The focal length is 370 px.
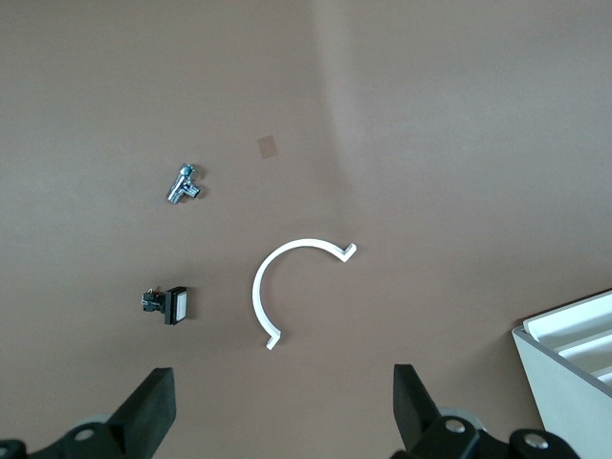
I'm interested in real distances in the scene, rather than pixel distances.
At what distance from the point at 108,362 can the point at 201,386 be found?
14.8 centimetres

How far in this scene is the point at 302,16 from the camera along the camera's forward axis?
521mm

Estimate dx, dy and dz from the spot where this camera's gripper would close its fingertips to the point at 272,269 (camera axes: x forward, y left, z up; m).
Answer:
(0.391, 0.045, 0.009)

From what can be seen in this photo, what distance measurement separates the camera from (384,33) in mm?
523

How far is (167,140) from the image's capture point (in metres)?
0.537

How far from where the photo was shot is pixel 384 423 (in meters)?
0.579

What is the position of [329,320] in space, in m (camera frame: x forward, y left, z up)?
(0.563, -0.031, -0.132)

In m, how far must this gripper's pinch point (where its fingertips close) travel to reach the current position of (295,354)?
0.422

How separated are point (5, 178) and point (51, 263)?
0.460 feet

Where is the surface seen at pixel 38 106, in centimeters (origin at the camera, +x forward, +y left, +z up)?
(53.2, 39.2, 18.4)

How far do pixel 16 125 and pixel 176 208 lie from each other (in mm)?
259

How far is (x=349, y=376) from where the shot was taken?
0.572 meters

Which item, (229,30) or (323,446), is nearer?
(229,30)

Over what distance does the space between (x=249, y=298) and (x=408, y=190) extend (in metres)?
0.287

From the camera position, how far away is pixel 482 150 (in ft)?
1.767

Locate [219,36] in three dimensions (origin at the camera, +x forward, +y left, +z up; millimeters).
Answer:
(523, 127, 280)

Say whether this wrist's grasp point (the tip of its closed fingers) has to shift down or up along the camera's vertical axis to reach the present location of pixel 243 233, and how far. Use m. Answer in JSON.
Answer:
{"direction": "up", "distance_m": 0.062}

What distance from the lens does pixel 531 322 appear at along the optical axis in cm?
54.9

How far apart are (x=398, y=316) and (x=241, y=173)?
0.318 m

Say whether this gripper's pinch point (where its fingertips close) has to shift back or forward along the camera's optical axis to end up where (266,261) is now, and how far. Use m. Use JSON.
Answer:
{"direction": "forward", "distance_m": 0.378}

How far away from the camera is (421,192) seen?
54.5 cm

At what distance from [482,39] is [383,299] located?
401 millimetres

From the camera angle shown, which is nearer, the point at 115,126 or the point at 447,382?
the point at 115,126

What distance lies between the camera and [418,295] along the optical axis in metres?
0.559

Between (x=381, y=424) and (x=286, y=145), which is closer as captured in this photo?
(x=286, y=145)
